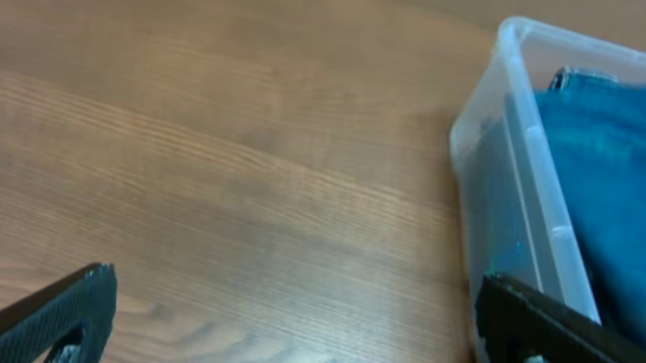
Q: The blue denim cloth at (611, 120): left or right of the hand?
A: Right
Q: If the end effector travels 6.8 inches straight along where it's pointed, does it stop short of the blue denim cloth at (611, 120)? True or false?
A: True
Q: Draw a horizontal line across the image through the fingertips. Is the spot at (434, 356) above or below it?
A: Below
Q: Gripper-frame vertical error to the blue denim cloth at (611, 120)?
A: 1.8 inches down
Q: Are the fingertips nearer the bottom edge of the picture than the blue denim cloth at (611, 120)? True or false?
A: True
